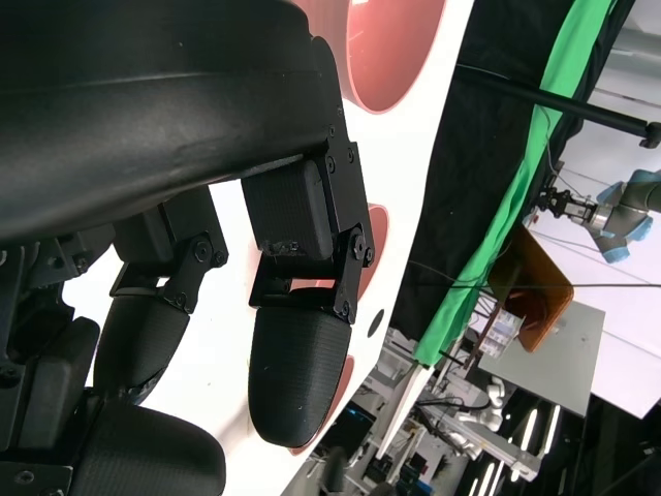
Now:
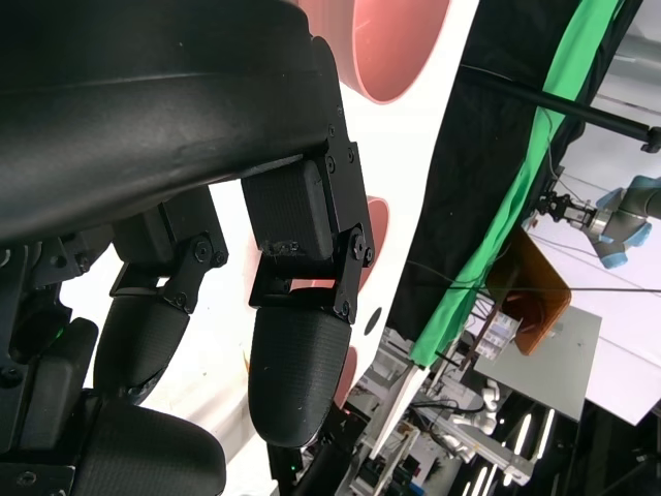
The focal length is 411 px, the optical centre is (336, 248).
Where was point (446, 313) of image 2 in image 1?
[449, 312]
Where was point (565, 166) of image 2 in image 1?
[564, 161]
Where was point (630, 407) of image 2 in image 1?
[636, 401]
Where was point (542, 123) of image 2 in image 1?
[540, 120]
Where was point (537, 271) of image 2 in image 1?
[539, 267]
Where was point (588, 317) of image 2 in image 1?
[591, 312]
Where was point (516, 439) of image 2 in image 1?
[523, 435]
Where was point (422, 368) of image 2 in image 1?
[427, 367]
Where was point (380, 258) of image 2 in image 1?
[381, 262]
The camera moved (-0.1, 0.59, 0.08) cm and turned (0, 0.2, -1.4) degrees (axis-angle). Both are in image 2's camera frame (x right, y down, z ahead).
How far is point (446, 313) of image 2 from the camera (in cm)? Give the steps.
Match in image 1: (449, 312)
Lens distortion: small
With the camera's turn undone = (449, 312) rotated by (0, -0.2, 1.4) degrees = (446, 315)
Shift in y = 315 − 313 = 2 px, too small to triangulate
Depth ≈ 104.3 cm
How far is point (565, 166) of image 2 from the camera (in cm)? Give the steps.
Match in image 1: (564, 161)
Lens distortion: small
With the camera's turn undone = (564, 161) rotated by (0, -0.2, 1.4) degrees = (564, 167)
Shift in x = 564 − 565 = -1 px, too small to triangulate
Depth ≈ 195.8 cm
